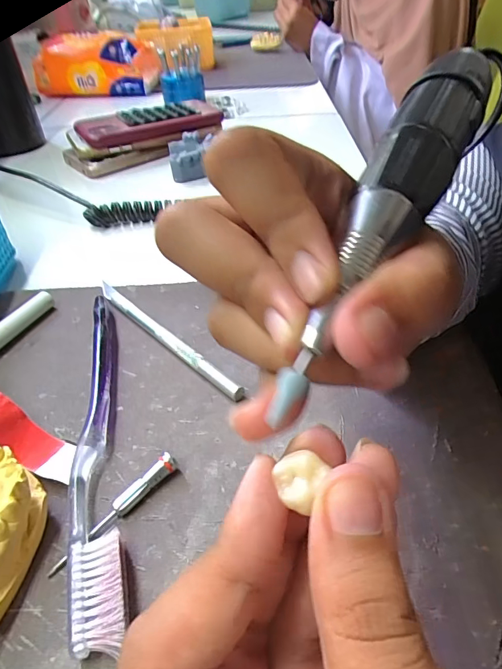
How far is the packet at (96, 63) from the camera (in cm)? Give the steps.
Opposite edges: (33, 64), (160, 63)
Physical size across the line of sight ~ 18.6 cm
Apparent size = sqrt((160 - 33)**2 + (64 - 63)**2) = 127 px
Focal length ~ 440 px
Depth = focal length * physical size / apparent size = 440 * 18.6 / 127 = 64.4 cm
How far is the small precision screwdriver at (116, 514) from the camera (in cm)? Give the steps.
Opposite edges: (48, 577), (174, 459)
Physical size across the line of sight ~ 6.8 cm
Apparent size = sqrt((174 - 48)**2 + (577 - 459)**2) = 173 px
Depth = focal length * physical size / apparent size = 440 * 6.8 / 173 = 17.3 cm
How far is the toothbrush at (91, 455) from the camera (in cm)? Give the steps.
Opposite edges: (98, 296), (96, 652)
Physical size across the line of sight ~ 16.3 cm
Apparent size = sqrt((98 - 96)**2 + (652 - 296)**2) = 356 px
Depth = focal length * physical size / apparent size = 440 * 16.3 / 356 = 20.1 cm
